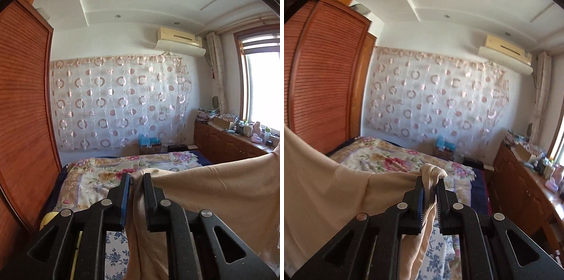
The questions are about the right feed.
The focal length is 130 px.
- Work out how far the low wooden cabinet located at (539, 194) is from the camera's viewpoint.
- 78.8 centimeters
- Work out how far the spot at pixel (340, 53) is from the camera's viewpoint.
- 76.3 centimeters
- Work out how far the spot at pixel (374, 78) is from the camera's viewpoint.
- 202.4 centimeters
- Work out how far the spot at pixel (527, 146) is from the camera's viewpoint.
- 126.7 centimeters
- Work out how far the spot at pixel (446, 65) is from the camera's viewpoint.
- 177.2 centimeters
